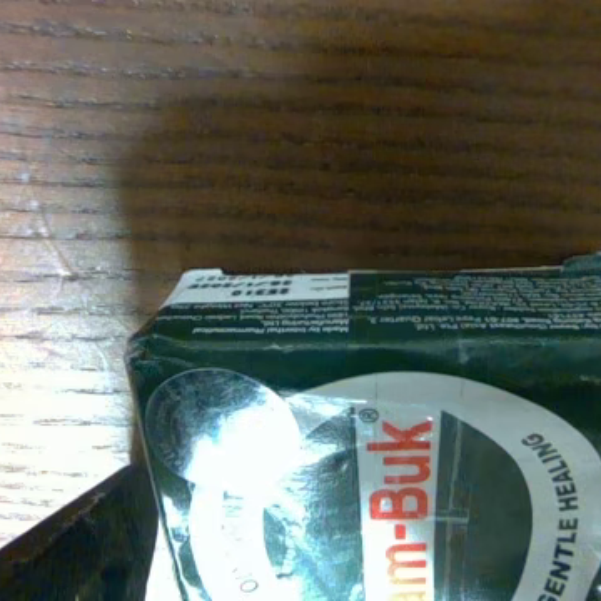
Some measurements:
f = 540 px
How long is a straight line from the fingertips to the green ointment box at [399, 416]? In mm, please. Approximately 40mm.
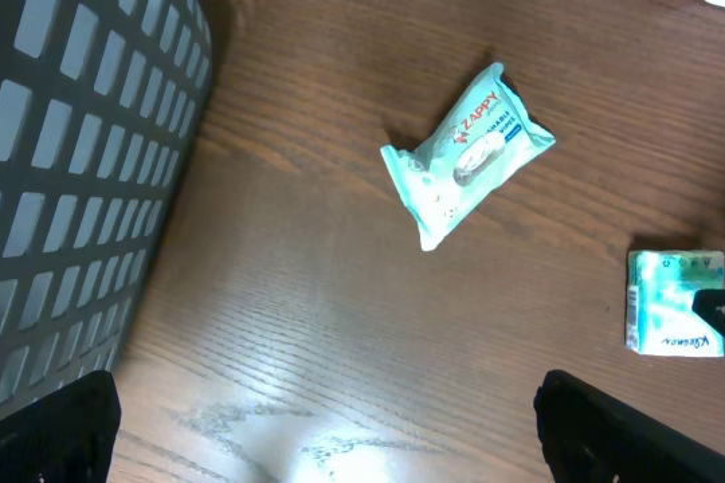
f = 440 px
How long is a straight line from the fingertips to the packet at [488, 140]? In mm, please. Approximately 254mm.
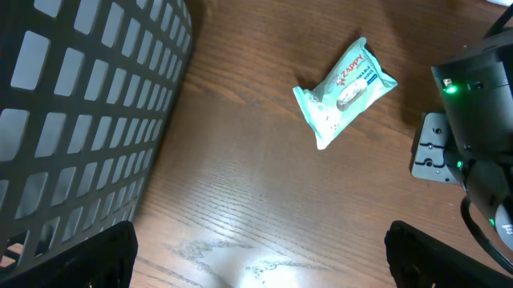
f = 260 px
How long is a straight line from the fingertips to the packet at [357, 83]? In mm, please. Approximately 254mm.
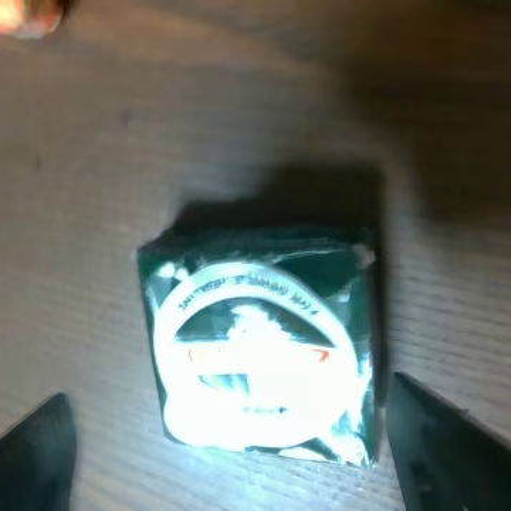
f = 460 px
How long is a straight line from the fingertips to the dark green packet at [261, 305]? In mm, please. Approximately 33mm.
